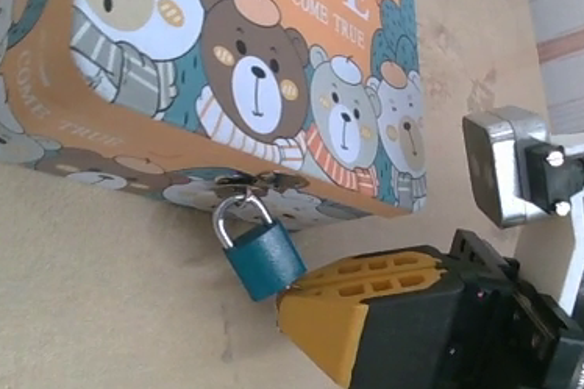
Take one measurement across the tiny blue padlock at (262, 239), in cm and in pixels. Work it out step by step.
Real size: about 2.4 cm
Edges: (228, 260), (283, 227)
Apparent size = sqrt((283 - 228)^2 + (260 - 227)^2) = 64 px
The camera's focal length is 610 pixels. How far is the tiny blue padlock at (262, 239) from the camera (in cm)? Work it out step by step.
Depth = focal length * real size / apparent size = 610 * 2.4 / 64 = 22.9 cm
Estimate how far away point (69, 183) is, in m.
0.219
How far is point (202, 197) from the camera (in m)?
0.242
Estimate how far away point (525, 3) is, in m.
0.720
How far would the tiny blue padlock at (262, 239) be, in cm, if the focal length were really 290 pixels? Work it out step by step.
Depth = focal length * real size / apparent size = 290 * 2.4 / 64 = 10.9 cm
